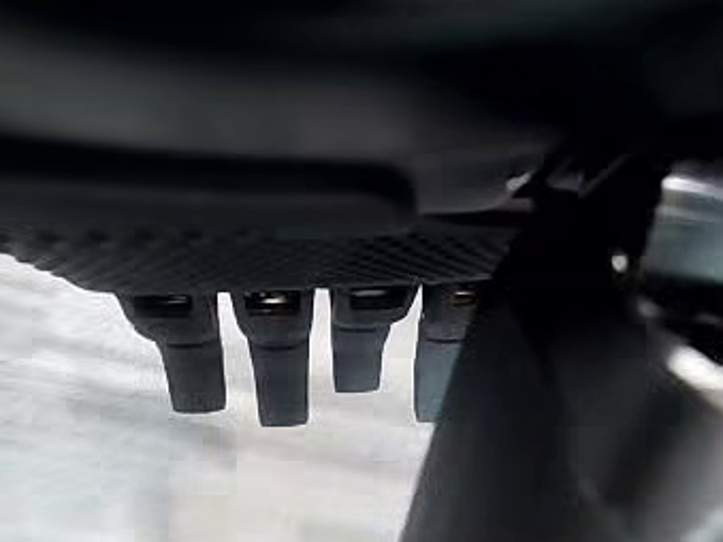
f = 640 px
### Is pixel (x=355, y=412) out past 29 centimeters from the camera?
yes

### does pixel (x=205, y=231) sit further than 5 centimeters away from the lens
yes

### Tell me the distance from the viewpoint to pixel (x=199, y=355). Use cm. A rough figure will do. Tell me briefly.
Around 15 centimeters.

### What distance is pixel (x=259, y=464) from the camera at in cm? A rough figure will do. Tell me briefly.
Close to 55 centimeters.

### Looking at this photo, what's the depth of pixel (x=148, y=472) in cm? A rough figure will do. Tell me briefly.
Looks like 53 centimeters.

